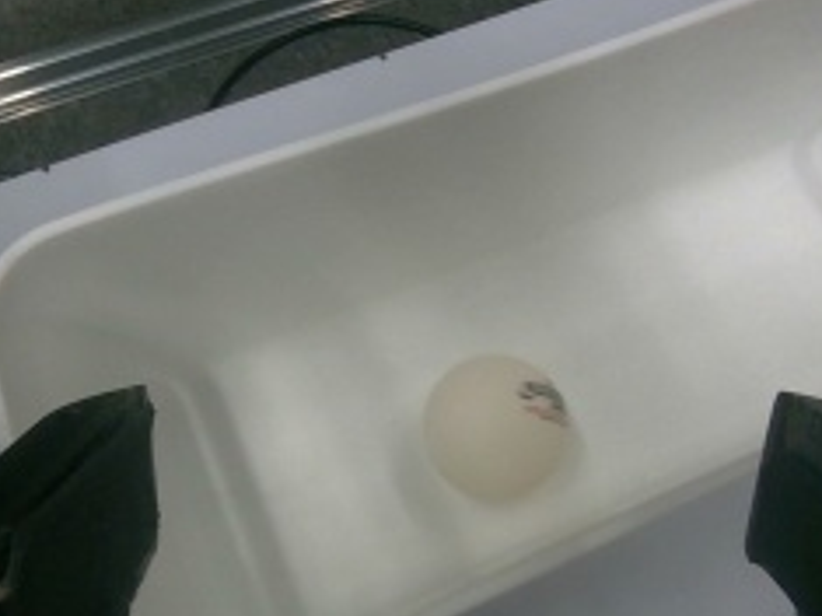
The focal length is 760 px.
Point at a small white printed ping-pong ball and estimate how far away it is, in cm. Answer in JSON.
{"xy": [498, 432], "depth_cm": 23.3}
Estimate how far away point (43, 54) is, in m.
1.12
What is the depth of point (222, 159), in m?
0.27
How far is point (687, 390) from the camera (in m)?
0.24
